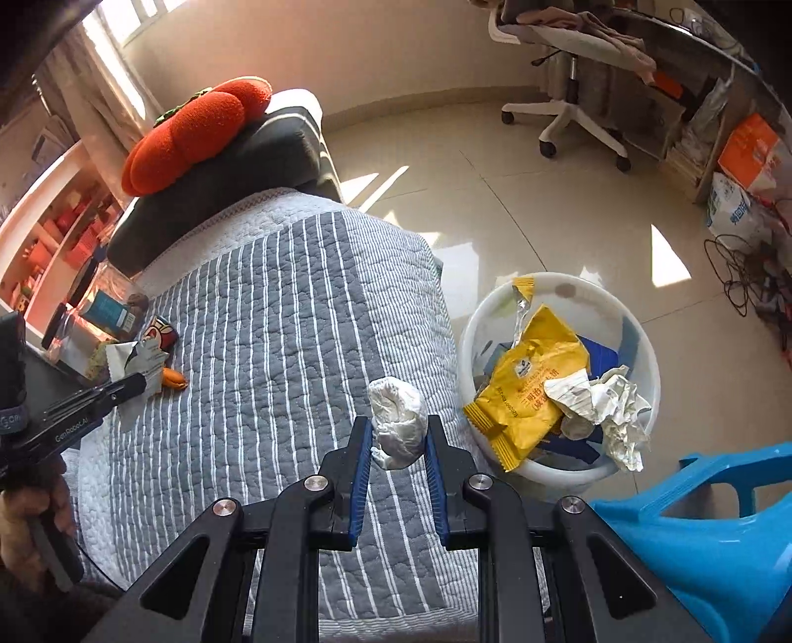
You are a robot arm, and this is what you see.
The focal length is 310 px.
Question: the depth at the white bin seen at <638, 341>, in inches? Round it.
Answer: 9 inches

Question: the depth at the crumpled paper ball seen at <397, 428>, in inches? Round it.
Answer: 4 inches

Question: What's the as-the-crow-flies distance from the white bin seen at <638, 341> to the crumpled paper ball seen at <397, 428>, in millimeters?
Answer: 251 millimeters

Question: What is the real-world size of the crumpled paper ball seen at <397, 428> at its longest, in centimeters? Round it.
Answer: 4 centimeters

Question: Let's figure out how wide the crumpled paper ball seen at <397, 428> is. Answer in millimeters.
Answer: 21 millimeters

